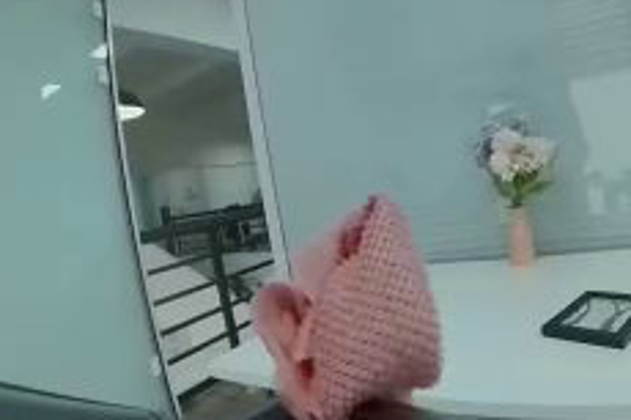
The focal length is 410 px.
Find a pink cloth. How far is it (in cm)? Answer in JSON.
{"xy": [352, 333], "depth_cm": 10.0}
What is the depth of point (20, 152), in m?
1.481
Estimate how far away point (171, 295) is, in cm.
205.1
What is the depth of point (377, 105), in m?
1.085
